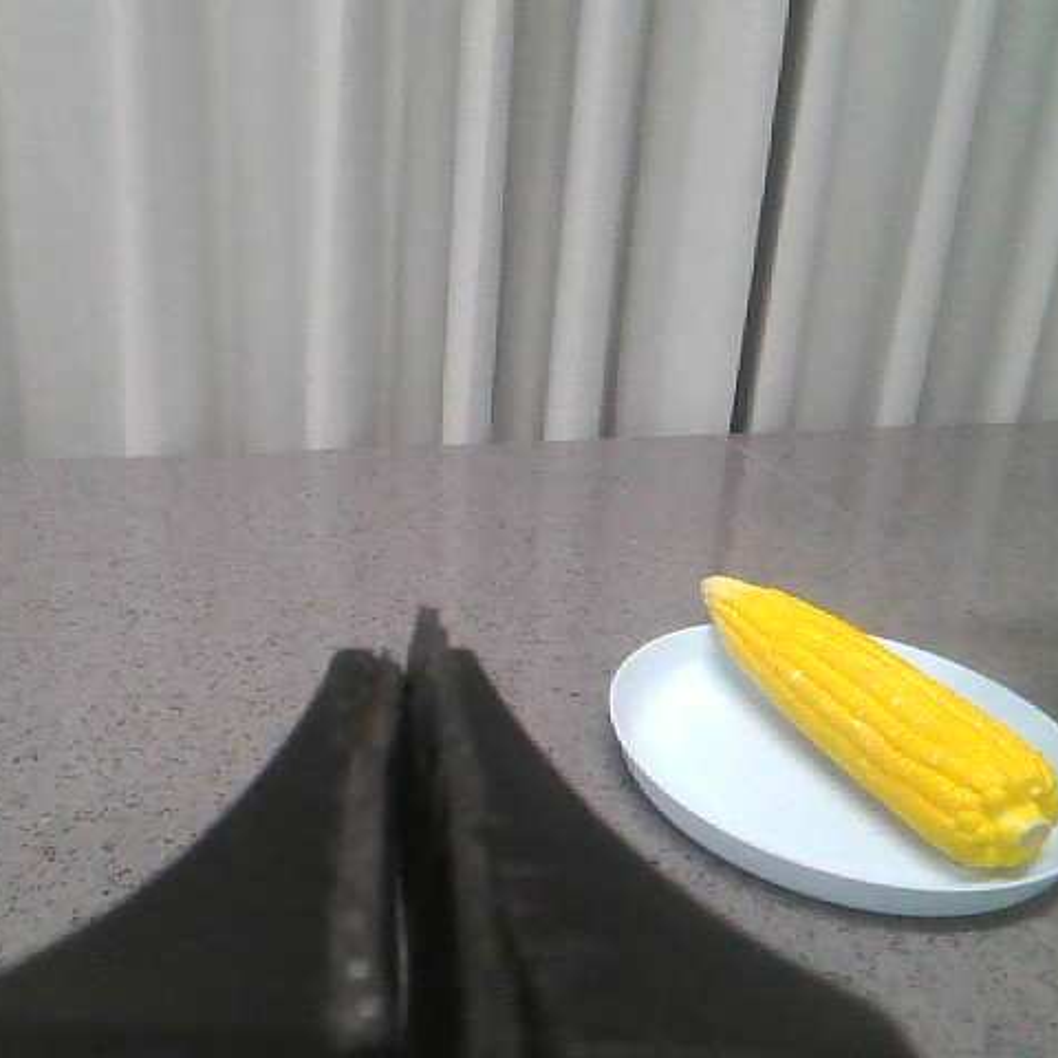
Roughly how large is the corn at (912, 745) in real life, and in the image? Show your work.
True size ≈ 16.8 cm
Edges: (704, 596), (1044, 839)
Size in the image = √((1044 − 704)² + (839 − 596)²) = 418 px
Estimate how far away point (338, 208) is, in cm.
76.0
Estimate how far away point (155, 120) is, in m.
0.72
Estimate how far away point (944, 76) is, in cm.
83.7
